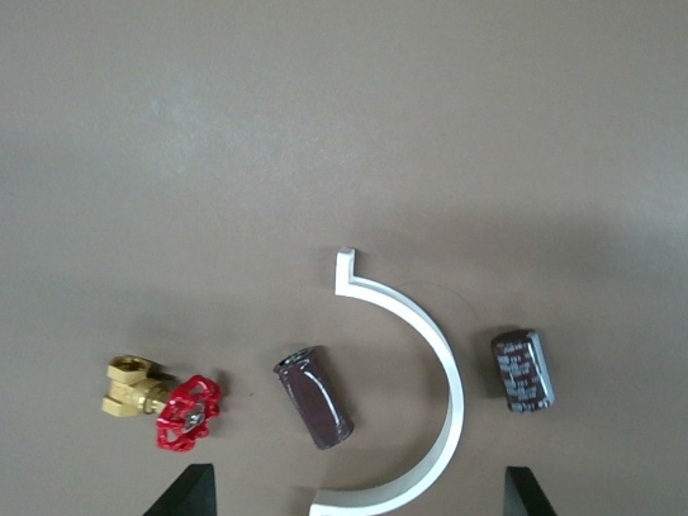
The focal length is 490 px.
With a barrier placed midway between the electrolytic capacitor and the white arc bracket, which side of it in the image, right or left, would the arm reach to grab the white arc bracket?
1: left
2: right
2
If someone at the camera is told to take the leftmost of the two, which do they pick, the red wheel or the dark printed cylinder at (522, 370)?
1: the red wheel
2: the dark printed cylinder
1
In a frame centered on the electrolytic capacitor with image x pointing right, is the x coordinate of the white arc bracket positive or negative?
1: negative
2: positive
2
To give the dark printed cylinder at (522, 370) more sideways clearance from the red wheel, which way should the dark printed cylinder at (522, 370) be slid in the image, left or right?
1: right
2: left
1
